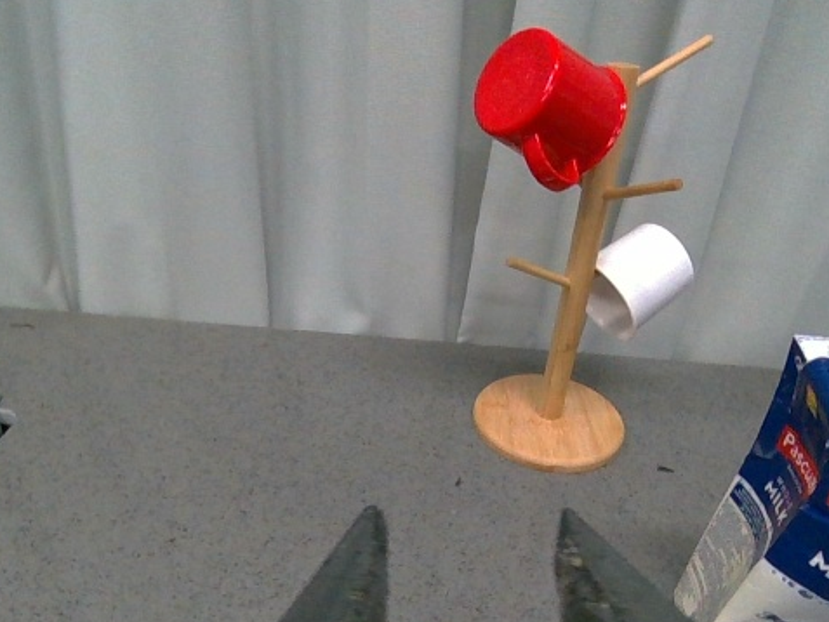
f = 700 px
Is the red cup on the gripper's line, within 40 mm? (yes/no)
Answer: no
Which way, and how far, should the hand shift sideways to be centered on the milk? Answer in millimetres.
Answer: right: 181 mm
What's the range from the camera to the milk? Answer in millimetres.
Answer: about 307 mm
distance camera the red cup
Answer in millimetres.
Answer: about 397 mm
